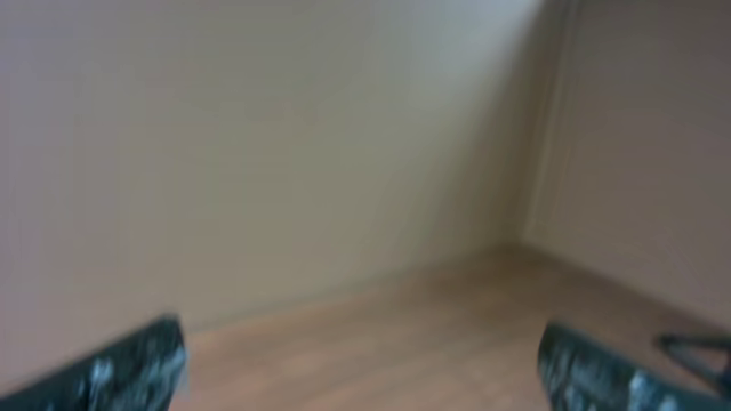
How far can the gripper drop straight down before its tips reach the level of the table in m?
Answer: 0.389
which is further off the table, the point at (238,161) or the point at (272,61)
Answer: point at (272,61)
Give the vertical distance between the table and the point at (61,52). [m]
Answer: 0.477
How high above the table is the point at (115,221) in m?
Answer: 0.244
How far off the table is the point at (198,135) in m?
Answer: 0.366
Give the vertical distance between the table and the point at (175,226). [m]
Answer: 0.221
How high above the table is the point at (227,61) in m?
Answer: 0.479
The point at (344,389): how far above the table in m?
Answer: 0.000
